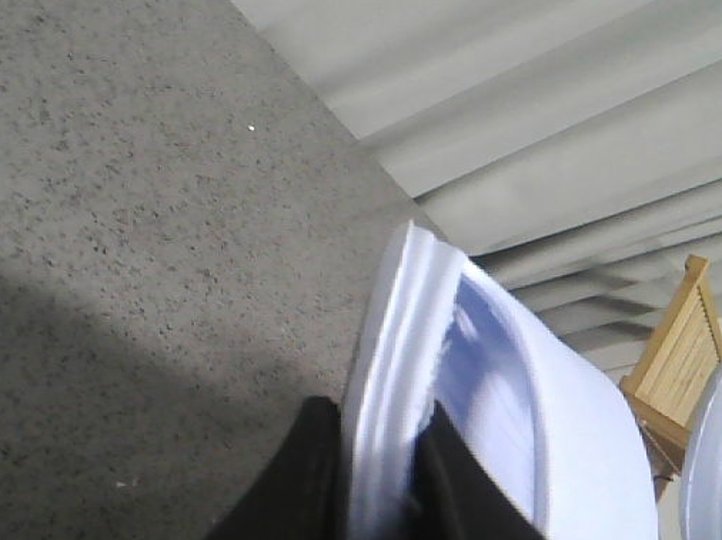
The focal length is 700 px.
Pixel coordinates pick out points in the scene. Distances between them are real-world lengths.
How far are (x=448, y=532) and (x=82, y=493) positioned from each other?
9.77 inches

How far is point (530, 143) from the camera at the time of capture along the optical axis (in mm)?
742

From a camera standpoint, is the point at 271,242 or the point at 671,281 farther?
the point at 671,281

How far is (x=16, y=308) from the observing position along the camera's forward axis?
284 mm

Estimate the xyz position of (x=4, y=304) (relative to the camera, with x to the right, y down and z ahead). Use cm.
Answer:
(-13.9, 1.3, 28.0)

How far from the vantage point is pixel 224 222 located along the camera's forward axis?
438 millimetres

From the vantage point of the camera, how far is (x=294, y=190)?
539mm

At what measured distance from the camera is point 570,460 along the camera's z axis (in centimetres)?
13.0

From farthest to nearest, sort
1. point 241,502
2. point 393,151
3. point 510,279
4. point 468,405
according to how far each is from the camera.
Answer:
point 510,279 > point 393,151 > point 468,405 > point 241,502

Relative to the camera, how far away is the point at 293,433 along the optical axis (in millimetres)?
99

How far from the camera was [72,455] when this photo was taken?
0.939 ft

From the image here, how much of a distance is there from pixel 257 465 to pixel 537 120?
1.502ft

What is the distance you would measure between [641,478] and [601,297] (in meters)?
1.035

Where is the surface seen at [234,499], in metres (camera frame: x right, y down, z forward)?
(-0.065, 0.118, 0.369)

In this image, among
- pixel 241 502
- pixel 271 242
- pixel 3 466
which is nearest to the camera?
pixel 241 502

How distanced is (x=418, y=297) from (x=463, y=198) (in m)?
0.744

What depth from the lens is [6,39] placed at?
0.323 metres

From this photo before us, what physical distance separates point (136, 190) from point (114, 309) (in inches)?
2.88

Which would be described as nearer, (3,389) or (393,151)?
(3,389)

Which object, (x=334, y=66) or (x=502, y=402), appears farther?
(x=334, y=66)

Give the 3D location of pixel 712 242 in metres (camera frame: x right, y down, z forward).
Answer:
(0.503, -0.039, 1.004)

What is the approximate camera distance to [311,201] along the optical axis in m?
0.559

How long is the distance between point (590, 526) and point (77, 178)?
0.948ft
